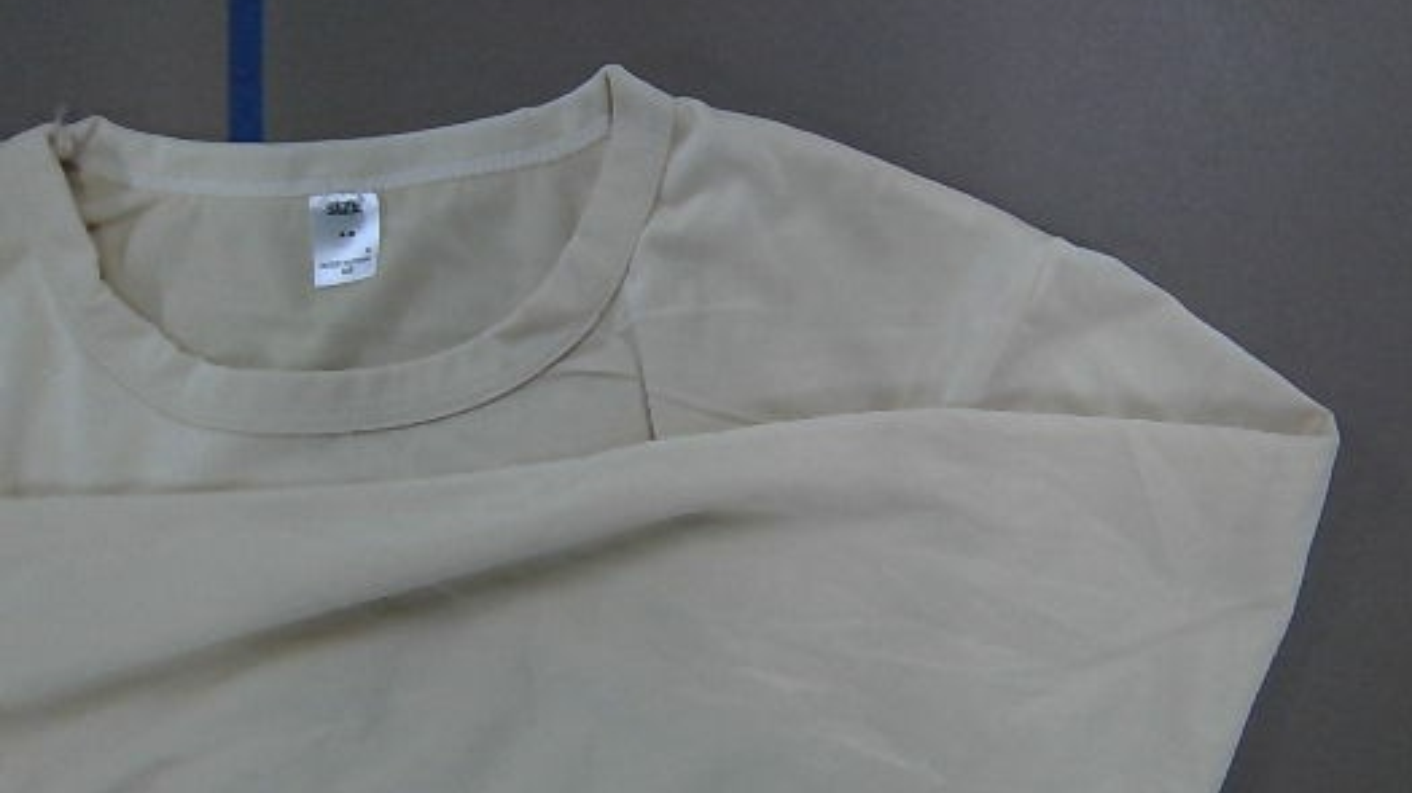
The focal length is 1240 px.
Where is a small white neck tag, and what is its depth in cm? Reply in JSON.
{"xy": [342, 219], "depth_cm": 35.3}
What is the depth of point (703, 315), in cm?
34.6
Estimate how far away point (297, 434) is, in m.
0.349
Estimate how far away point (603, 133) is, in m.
0.351
